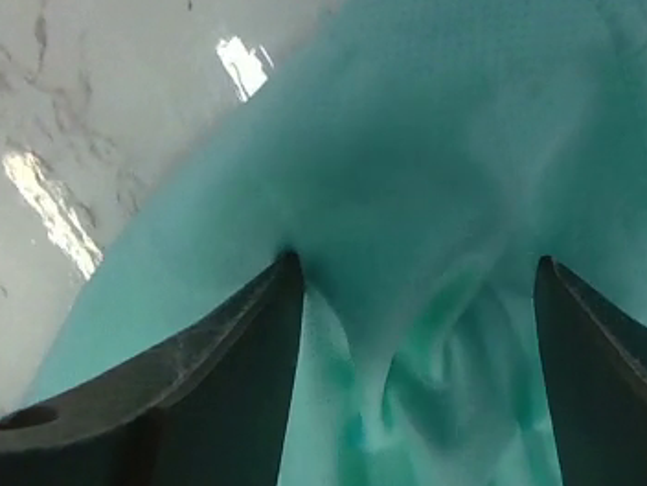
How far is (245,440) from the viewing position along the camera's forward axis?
109 millimetres

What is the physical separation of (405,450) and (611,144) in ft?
0.285

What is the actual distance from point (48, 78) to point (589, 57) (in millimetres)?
106

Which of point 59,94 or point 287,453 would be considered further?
point 287,453

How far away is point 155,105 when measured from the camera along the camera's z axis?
14.8 centimetres

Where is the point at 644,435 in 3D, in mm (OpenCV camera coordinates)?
(35, 21, 75)

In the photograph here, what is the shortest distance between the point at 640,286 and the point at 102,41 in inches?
4.73

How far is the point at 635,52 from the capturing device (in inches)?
4.88

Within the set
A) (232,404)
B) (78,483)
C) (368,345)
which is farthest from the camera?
(368,345)

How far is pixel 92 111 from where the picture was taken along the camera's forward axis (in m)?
0.151

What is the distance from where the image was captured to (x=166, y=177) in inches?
6.09

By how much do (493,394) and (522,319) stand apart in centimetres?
2.0

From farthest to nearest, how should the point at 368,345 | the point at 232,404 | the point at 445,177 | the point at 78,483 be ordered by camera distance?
1. the point at 368,345
2. the point at 445,177
3. the point at 232,404
4. the point at 78,483

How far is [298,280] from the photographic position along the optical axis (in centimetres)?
14.8

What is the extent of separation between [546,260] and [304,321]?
5.6 cm

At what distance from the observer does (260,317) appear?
0.385ft

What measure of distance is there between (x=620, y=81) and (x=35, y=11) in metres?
0.113

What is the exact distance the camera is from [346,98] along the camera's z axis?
0.139 m

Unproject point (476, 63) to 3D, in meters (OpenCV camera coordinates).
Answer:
(0.029, -0.034, 0.132)

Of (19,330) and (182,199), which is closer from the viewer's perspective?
(182,199)

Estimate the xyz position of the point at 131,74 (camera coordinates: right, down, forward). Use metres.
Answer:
(-0.038, -0.033, 0.146)

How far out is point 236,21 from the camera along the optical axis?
0.448 feet

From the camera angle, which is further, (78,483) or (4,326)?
(4,326)
